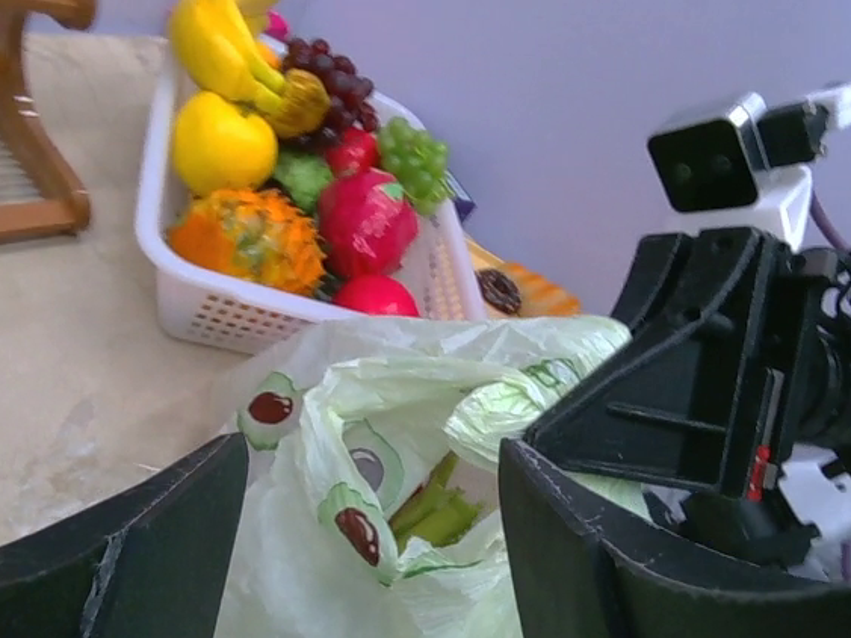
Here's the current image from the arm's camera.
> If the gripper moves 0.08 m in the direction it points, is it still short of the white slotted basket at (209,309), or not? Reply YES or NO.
YES.
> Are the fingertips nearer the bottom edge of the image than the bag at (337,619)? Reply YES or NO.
NO.
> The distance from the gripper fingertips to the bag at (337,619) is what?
About 4.0 in.
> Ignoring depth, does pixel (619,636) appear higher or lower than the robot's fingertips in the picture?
Lower.
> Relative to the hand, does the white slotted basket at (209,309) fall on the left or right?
Left.
